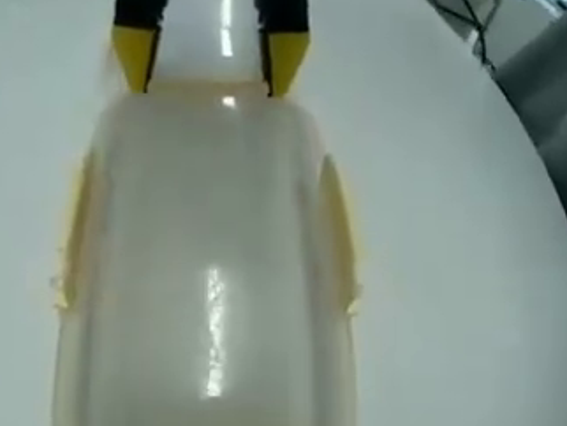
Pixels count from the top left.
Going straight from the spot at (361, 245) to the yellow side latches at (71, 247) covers 12.7 cm.
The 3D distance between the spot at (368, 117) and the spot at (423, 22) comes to 25.5 cm.
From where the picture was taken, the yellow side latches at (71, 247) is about 12.6 cm away.
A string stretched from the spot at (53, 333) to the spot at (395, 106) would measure 24.5 cm.
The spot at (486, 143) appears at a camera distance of 25.7 cm.
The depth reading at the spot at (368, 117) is 23.2 cm.
